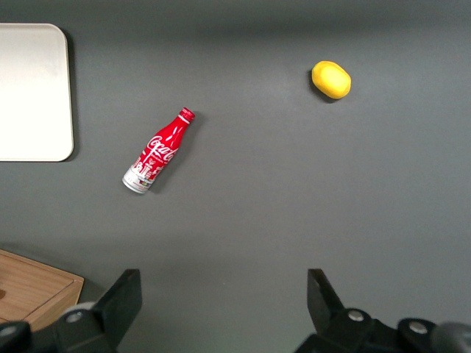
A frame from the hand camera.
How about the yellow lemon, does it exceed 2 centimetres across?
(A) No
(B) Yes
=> (B)
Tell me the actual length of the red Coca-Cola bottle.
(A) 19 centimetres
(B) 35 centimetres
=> (A)
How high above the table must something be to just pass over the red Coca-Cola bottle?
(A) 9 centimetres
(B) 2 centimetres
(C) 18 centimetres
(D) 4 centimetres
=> (D)
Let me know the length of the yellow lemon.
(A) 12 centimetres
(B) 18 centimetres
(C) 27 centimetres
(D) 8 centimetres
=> (D)
